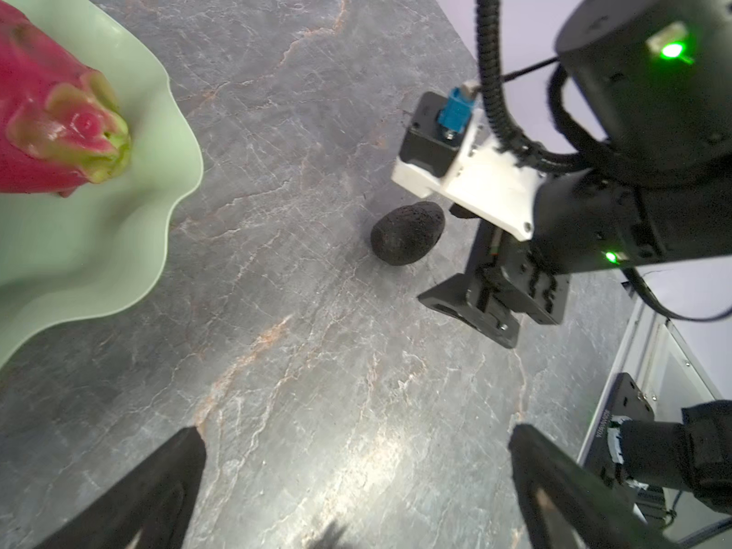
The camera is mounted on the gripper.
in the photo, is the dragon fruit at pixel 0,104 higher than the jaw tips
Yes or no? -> Yes
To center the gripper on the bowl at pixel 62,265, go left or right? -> left
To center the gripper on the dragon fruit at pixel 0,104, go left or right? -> left
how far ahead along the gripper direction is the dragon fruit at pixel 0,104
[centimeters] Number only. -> 9.6
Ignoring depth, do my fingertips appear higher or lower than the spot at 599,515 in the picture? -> Higher
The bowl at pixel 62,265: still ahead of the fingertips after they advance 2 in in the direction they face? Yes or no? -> Yes
